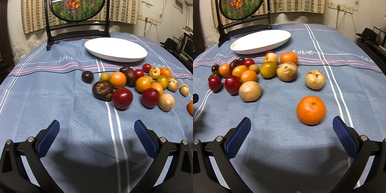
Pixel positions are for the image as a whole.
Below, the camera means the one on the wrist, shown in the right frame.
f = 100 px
the pale fruit at (315, 79) grip opening: 40 mm
foreground pick, the orange mandarin at (311, 109) vs the pale fruit at (315, 79): the orange mandarin
the orange mandarin at (311, 109) to the pale fruit at (315, 79) dist: 71 mm
